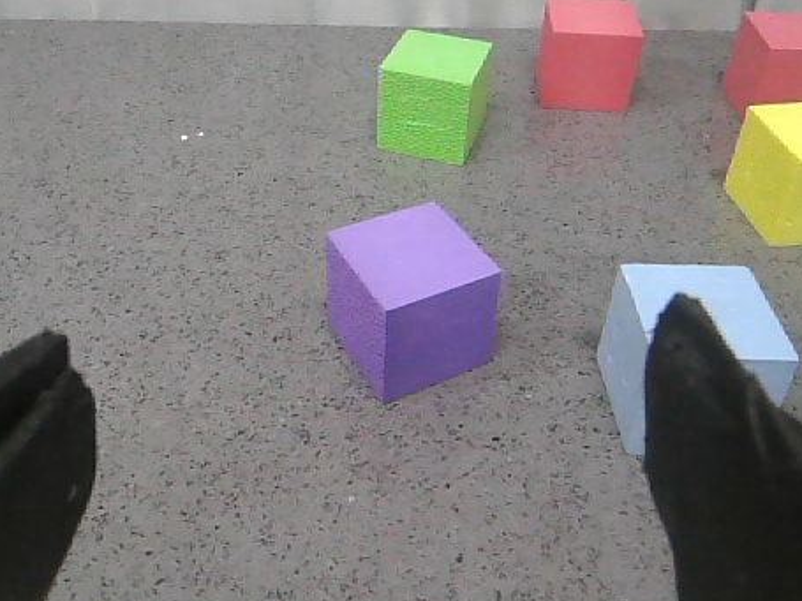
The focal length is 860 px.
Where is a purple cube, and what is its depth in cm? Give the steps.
Position in the image: (413, 286)
Edges: (384, 216), (447, 377)
Size in the image = √((447 − 384)² + (377 − 216)²) = 173 px
True size ≈ 8.2 cm
Distance from the camera = focal length × true size ÷ size in the image = 860 × 8.2 ÷ 173 = 40.8 cm
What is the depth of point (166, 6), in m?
0.722
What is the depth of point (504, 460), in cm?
37.7
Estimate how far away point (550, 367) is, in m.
0.421
